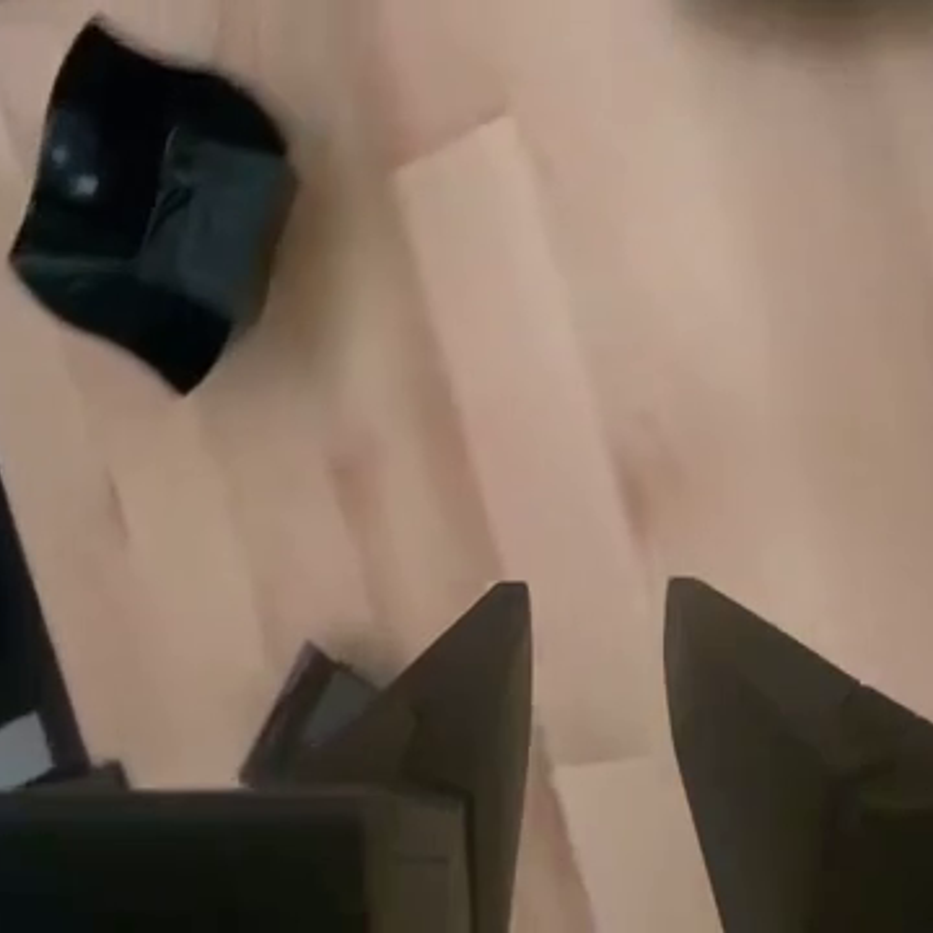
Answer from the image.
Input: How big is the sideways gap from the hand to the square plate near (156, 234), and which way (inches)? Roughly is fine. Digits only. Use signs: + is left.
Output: 5
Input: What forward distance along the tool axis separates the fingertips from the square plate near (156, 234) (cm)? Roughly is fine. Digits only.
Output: 16
